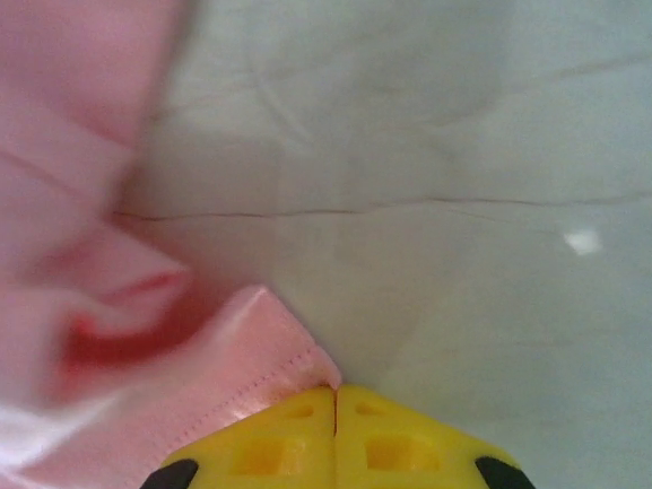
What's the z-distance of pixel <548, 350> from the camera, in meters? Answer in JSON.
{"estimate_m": 0.082}
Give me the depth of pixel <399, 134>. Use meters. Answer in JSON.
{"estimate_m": 0.070}
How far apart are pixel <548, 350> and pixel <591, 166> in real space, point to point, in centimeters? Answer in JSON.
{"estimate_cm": 3.5}
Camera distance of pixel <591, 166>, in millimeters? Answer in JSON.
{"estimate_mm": 67}
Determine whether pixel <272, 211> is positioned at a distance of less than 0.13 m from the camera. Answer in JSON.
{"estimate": true}
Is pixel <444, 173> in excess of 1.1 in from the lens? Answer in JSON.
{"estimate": true}
